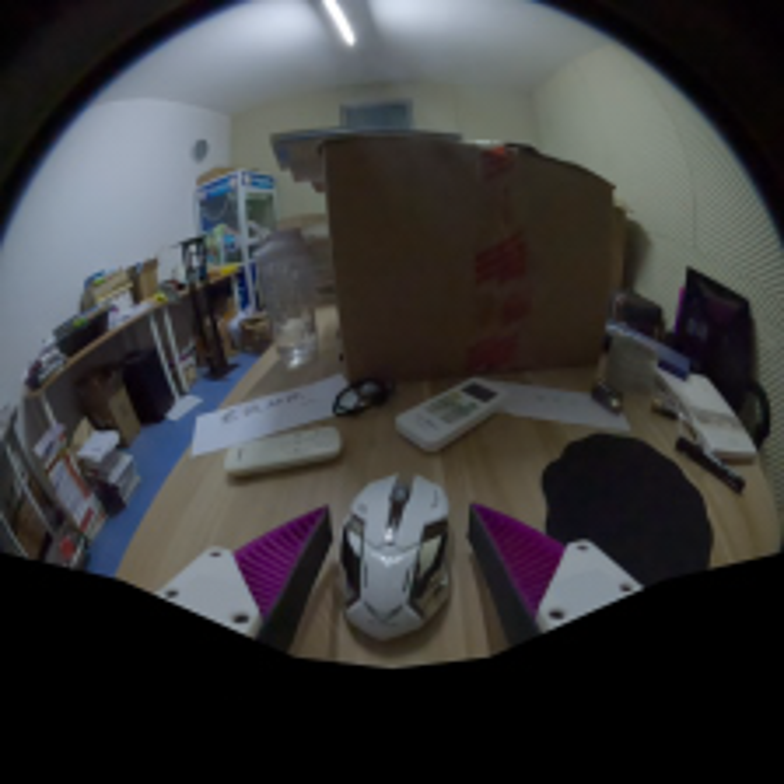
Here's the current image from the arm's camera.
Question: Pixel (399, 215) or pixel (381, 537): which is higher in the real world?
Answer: Pixel (399, 215) is higher.

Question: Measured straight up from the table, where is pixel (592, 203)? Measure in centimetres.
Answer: It's 25.9 centimetres up.

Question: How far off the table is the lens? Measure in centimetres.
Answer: It's 19.4 centimetres up.

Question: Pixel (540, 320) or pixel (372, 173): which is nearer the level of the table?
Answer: Pixel (540, 320) is lower.

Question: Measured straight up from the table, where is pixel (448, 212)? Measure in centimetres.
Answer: Its height is 21.5 centimetres.

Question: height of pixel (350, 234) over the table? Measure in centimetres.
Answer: Its height is 19.5 centimetres.

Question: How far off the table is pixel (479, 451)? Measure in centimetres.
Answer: Its height is 0.0 centimetres.

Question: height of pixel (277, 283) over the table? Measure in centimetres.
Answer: Its height is 13.8 centimetres.

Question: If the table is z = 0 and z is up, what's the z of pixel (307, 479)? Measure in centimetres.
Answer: It's 0.0 centimetres up.

